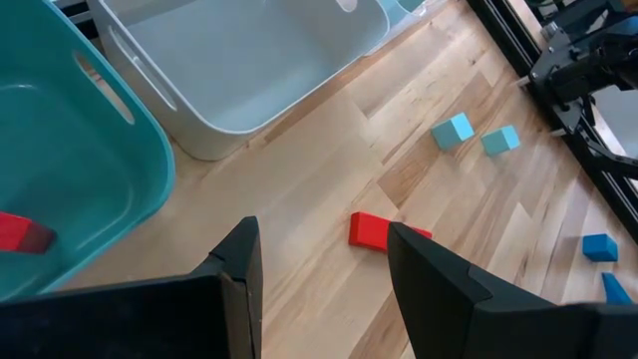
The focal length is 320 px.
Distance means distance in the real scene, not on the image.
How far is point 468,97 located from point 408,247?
1.379ft

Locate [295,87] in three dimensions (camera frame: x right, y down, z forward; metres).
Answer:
(-0.024, -0.090, 0.305)

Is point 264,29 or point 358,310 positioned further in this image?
point 264,29

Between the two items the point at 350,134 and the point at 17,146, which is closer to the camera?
the point at 17,146

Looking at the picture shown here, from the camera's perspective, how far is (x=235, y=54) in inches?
11.15

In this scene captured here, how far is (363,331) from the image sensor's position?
0.906 ft

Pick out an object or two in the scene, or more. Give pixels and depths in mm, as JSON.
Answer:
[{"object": "teal bin", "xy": [60, 171], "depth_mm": 202}, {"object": "red block", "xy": [20, 232], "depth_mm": 140}]

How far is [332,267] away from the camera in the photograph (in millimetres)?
277

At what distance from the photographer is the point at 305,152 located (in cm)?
29.5

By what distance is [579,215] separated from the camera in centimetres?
50.7

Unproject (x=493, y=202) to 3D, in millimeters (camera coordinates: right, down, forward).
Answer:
(220, 26, 410)

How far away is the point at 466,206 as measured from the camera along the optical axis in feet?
1.255

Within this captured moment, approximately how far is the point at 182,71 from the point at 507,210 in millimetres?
410

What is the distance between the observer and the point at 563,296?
431 mm

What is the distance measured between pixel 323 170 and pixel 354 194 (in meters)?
0.039

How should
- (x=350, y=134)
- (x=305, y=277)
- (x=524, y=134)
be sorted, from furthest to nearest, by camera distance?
(x=524, y=134) > (x=350, y=134) > (x=305, y=277)

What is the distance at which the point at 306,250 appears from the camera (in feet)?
0.886

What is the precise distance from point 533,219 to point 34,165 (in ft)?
1.752
